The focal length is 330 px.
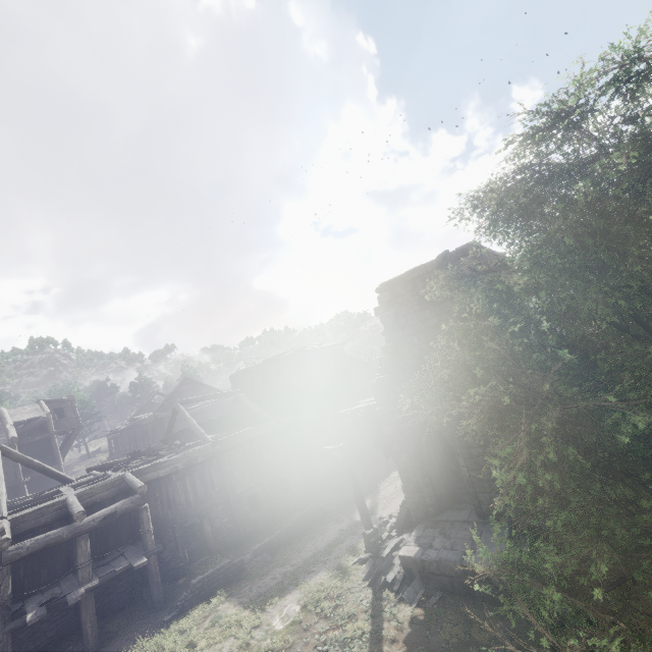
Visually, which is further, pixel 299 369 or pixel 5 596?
pixel 299 369

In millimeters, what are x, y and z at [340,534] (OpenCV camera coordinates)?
(738, 10415, 16297)

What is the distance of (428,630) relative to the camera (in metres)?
9.31

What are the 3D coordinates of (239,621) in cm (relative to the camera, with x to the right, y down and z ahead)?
(-305, 1050, 1156)

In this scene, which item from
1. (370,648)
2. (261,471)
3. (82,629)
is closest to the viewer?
(370,648)

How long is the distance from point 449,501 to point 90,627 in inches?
578

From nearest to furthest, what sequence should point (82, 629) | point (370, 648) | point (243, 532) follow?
point (370, 648) < point (82, 629) < point (243, 532)

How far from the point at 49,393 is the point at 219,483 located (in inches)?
2172

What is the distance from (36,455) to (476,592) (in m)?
34.1

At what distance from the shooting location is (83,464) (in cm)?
4088

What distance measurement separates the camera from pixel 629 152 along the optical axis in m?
3.62

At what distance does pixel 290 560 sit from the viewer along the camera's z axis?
48.9 feet

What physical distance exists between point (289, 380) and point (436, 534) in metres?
15.8

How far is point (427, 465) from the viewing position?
13.5m

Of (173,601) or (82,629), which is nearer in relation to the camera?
(82,629)

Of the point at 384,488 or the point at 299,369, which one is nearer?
the point at 384,488

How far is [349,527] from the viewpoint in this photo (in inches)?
659

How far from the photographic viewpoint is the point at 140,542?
15.3 meters

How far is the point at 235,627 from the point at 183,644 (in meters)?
1.72

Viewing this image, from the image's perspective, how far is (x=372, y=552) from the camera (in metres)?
13.3

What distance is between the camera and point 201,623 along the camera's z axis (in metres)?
11.9

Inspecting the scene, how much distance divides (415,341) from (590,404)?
9.66m

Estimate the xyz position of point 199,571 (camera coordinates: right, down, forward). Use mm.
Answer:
(-6304, 12178, 16203)
